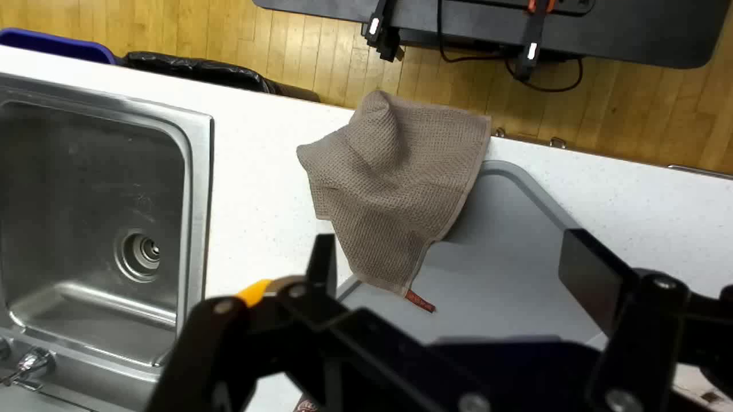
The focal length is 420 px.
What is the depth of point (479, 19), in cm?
52.0
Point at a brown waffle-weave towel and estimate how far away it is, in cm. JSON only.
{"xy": [393, 166], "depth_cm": 53.4}
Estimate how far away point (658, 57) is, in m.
0.502
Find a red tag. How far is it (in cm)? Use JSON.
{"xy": [413, 298], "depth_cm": 59.6}
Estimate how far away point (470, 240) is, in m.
0.565
